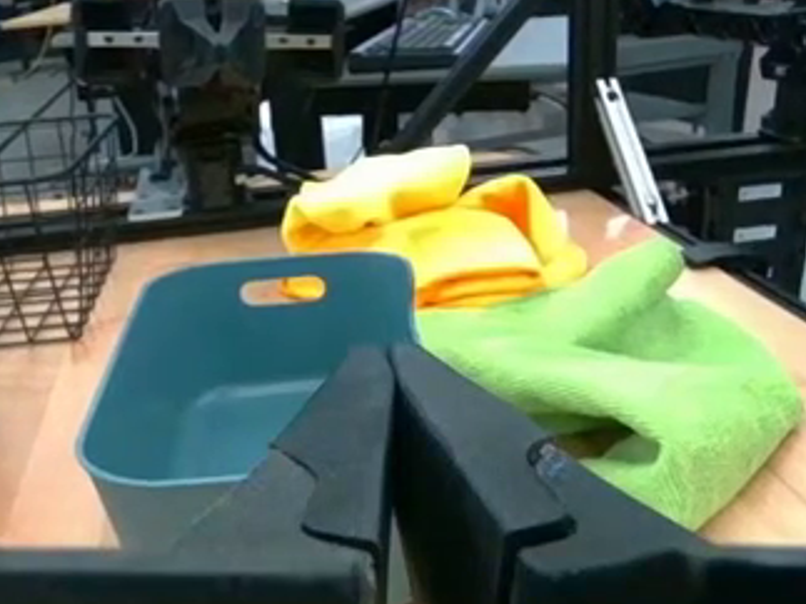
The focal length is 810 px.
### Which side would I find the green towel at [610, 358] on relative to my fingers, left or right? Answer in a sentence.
Horizontally, the green towel is offset from the gripper to the right.

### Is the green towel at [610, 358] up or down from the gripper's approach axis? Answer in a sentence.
To aim directly at the green towel at [610, 358], the end effector must shift, in its own frame, down.

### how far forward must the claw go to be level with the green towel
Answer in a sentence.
The fingertips would draw even with the green towel after a forward move of 268 mm.

